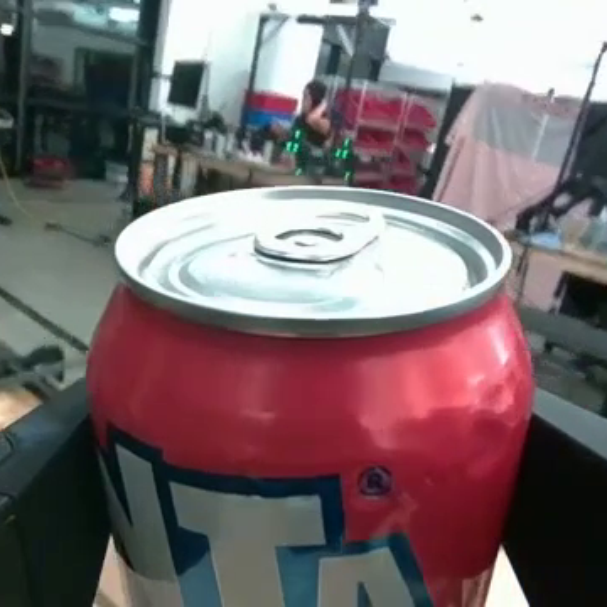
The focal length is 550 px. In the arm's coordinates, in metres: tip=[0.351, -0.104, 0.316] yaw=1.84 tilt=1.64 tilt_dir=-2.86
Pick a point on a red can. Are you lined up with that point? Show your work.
Red can: pixel (302, 420)
Spot straight below the gripper: (311, 390)
Offset right in the picture: about -0.008 m
Offset up in the picture: about -0.050 m
Picture right, in the arm's axes = (cos(yaw), sin(yaw)) = (cos(1.84), sin(1.84)) = (-0.266, 0.964)
Picture up, in the arm's axes = (-sin(yaw), cos(yaw)) = (-0.964, -0.266)
Move = offset right * picture right + offset up * picture up = -0.008 * (-0.266, 0.964) + (-0.050) * (-0.964, -0.266) = (0.050, 0.006) m
Goal = tip + move = (0.351, -0.104) + (0.050, 0.006) = (0.401, -0.098) m
Length of the move = sqrt(0.050^2 + 0.006^2) = 0.050 m
Lined up (within 0.02 m)? 0.050 >= 0.02, so no
